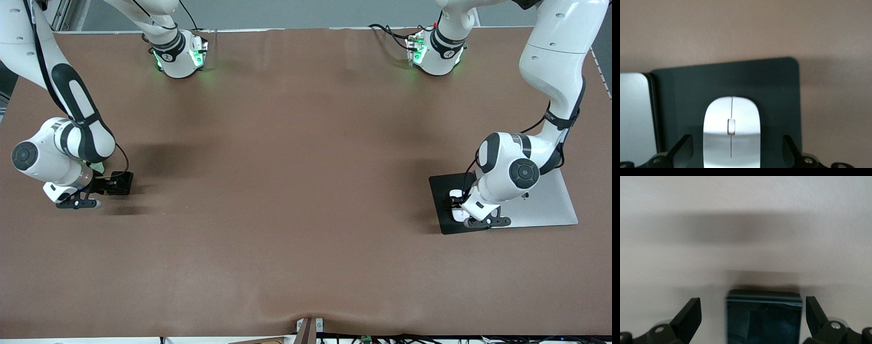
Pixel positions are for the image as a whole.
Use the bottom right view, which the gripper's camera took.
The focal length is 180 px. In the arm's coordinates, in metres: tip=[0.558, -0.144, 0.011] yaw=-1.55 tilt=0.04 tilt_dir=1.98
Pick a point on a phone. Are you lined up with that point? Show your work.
Phone: pixel (764, 318)
Going straight down, the gripper lands at: (753, 300)
Offset right in the image ~ 0.010 m
Offset up in the image ~ -0.017 m
Image right, in the arm's axes = (cos(yaw), sin(yaw)) = (cos(-1.55), sin(-1.55)) = (0.021, -1.000)
Image up, in the arm's axes = (-sin(yaw), cos(yaw)) = (1.000, 0.021)
Move = offset right * image right + offset up * image up = 0.010 * (0.021, -1.000) + (-0.017) * (1.000, 0.021) = (-0.017, -0.010) m
New position = tip + move = (0.558, -0.144) + (-0.017, -0.010) = (0.541, -0.154) m
Distance to move = sqrt((-0.017)**2 + (-0.010)**2) = 0.01972 m
Lined up (within 0.02 m)? 0.01972 < 0.02, so yes
